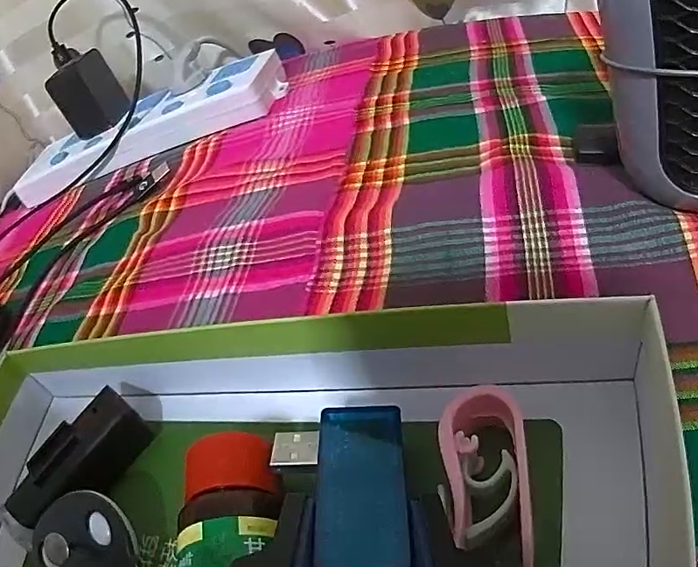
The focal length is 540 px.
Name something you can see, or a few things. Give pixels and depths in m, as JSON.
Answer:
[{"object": "pink plastic clip", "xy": [487, 480], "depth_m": 0.119}, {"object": "translucent blue USB stick", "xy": [362, 498], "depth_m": 0.115}]

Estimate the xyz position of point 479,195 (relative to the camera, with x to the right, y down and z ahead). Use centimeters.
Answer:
(5.2, -3.6, 21.0)

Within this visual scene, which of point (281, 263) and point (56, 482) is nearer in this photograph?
point (56, 482)

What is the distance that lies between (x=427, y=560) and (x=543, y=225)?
0.459 ft

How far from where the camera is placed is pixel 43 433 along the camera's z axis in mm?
204

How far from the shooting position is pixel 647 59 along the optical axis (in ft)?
0.457

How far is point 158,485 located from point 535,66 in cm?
29.9

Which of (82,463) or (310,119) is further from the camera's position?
(310,119)

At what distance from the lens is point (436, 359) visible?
0.479 ft

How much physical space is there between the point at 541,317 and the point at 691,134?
8.9cm

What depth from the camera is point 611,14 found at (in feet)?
0.469

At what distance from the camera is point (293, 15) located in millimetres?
403

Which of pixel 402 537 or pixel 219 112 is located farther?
pixel 219 112

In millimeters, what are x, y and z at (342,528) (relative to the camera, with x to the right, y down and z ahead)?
(-2, 54, 110)

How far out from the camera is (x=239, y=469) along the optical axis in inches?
5.13

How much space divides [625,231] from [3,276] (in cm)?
39.1

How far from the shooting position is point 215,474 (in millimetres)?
128

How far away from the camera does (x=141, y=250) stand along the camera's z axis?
0.278m
